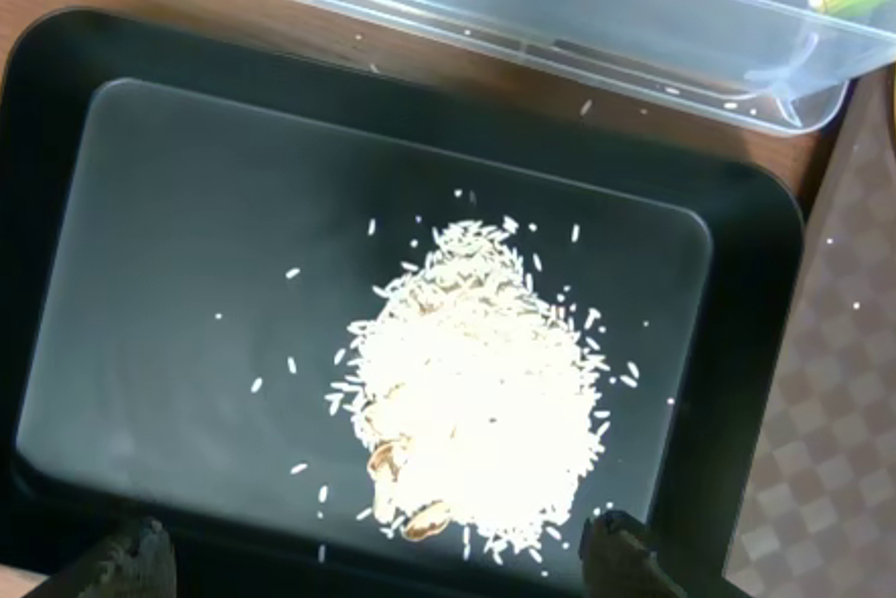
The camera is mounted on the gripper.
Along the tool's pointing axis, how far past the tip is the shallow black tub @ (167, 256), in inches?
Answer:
~6.6 inches
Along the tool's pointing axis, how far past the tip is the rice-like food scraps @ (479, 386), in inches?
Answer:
~5.7 inches
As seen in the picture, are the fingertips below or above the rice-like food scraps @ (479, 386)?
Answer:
below
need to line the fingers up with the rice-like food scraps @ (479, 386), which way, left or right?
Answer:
right
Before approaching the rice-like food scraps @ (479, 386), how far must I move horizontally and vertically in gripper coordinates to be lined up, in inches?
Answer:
1.6 inches right, 2.5 inches down
